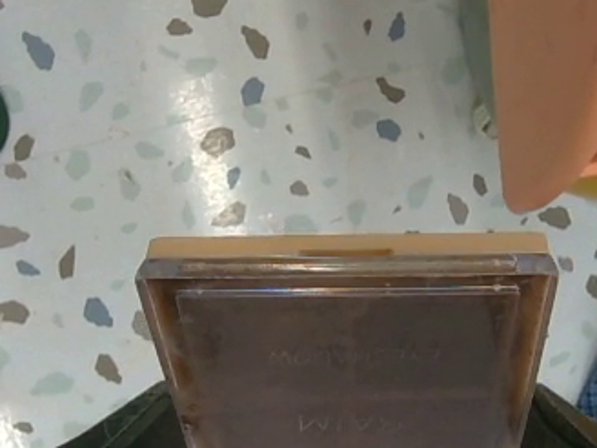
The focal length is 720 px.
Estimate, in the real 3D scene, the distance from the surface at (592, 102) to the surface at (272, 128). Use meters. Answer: I get 0.230 meters.
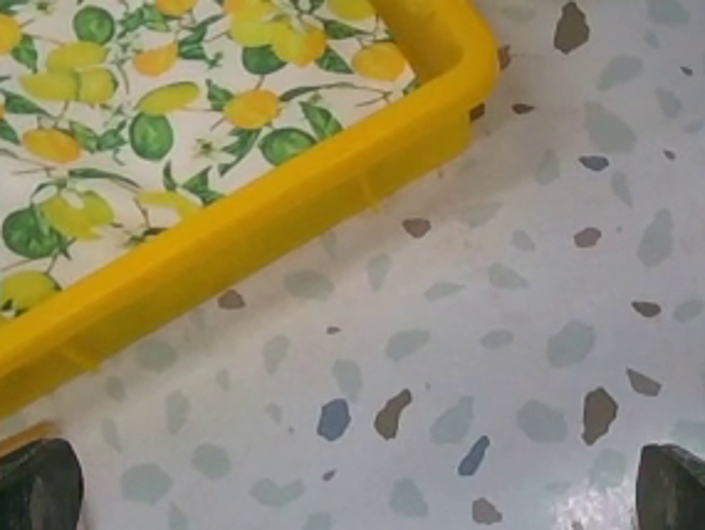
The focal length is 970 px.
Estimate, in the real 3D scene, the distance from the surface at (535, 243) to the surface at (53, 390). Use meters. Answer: I get 0.198 meters.
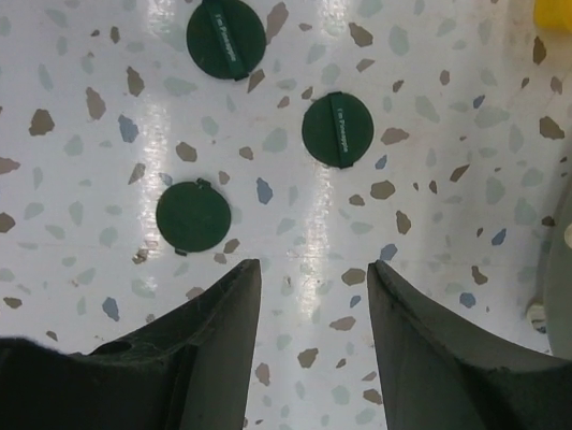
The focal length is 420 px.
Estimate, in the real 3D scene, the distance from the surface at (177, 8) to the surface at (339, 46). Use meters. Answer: I get 0.111 meters.
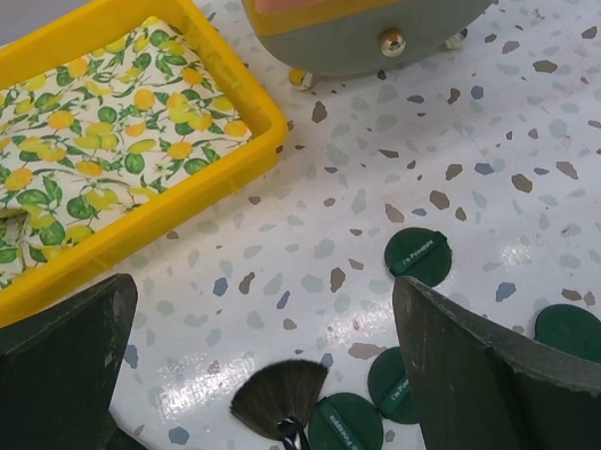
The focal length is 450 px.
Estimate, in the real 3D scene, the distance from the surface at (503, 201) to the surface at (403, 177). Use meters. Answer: I get 0.084 meters.
